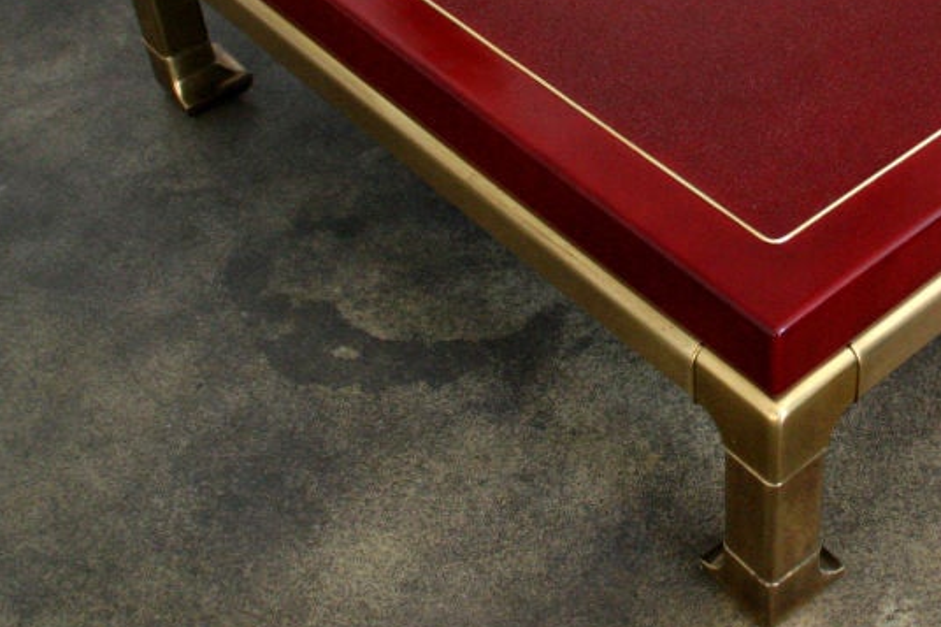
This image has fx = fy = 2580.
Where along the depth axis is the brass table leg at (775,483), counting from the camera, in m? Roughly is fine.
Approx. 2.45 m.
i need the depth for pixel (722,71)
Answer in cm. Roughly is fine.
Approx. 259 cm.
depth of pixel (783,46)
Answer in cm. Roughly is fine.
Approx. 262 cm.
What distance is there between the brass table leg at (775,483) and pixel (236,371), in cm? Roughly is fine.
Approx. 75 cm.
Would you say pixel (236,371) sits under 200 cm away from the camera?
Nope.
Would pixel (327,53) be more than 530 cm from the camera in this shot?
Nope.
